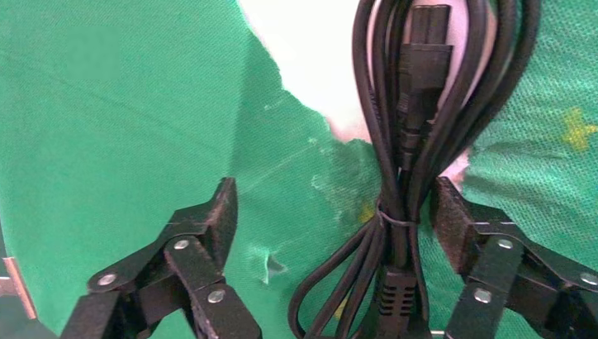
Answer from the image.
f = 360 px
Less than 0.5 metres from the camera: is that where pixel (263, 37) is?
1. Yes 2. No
1. Yes

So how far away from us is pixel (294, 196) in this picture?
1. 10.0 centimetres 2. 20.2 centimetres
2. 20.2 centimetres

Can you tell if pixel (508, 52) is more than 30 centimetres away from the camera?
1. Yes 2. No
2. No

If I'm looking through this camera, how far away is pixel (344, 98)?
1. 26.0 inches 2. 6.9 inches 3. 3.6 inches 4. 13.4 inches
2. 6.9 inches

